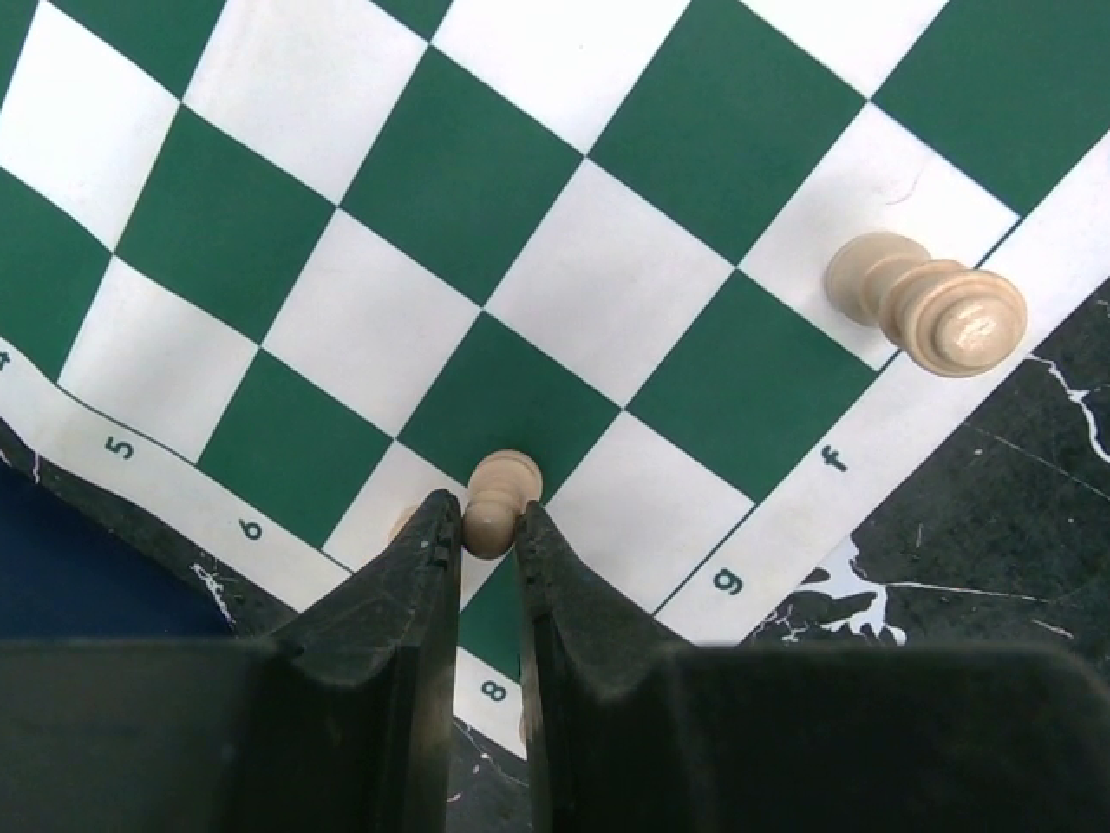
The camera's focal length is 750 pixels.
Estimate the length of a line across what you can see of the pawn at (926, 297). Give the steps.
True span ≈ 1.5 cm
Opposite edges: (905, 350), (941, 261)
Apparent span = √((941 - 905)² + (350 - 261)²) = 96 px
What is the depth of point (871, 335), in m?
0.150
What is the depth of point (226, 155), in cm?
15.6
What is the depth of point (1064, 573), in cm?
16.1
